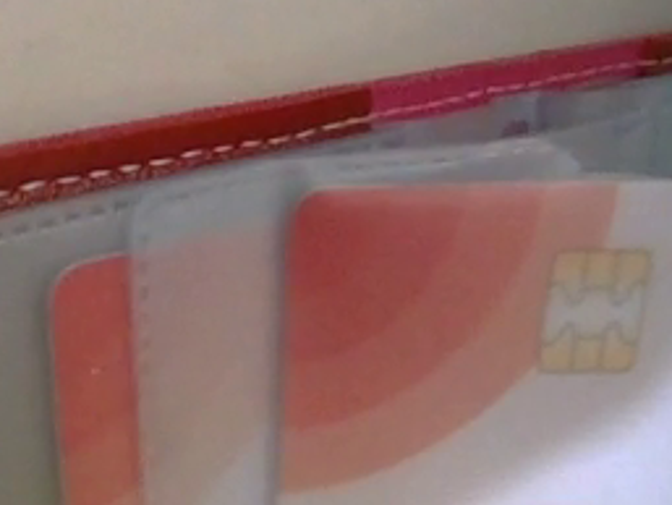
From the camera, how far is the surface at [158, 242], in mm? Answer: Roughly 77 mm.
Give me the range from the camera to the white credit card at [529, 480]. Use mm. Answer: Roughly 97 mm.
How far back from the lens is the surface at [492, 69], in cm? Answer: Roughly 10.7 cm.
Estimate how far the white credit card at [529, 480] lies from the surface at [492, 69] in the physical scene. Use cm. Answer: Roughly 4.0 cm.
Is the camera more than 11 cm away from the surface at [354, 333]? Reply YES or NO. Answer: NO.
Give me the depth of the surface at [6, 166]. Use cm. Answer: Roughly 7.2 cm.
